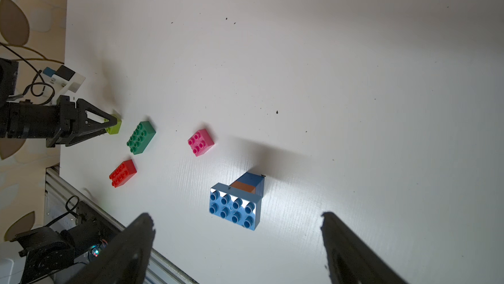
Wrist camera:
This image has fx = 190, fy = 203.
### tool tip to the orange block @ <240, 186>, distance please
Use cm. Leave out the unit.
16.5

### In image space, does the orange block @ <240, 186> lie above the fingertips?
yes

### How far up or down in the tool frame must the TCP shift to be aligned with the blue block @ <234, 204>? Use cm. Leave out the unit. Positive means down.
10.0

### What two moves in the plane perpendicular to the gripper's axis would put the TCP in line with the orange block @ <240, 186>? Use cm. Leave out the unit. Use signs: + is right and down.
0.9, 10.2

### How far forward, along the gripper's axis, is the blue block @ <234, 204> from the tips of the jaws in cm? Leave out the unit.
9.8

